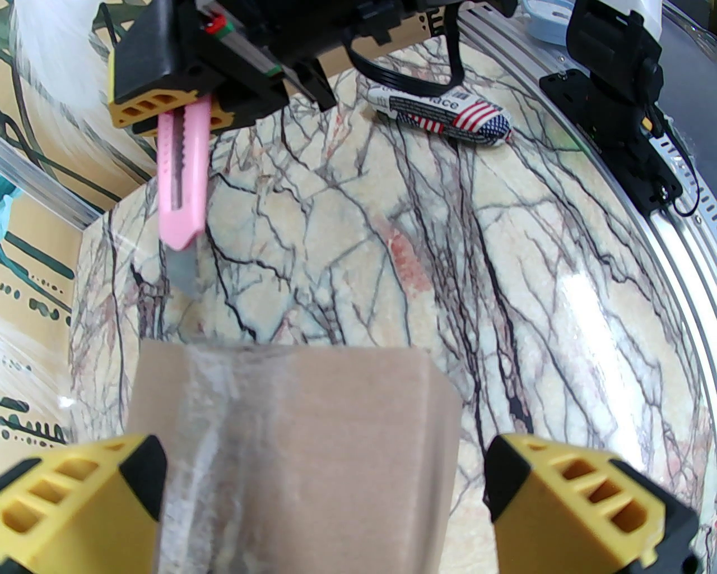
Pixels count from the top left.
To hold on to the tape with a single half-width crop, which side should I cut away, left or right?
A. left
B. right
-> B
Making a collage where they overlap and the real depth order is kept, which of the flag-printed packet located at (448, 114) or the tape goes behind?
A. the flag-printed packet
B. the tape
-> A
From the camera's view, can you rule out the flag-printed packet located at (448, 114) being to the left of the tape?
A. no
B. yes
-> B
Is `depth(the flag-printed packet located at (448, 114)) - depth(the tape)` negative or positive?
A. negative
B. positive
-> B
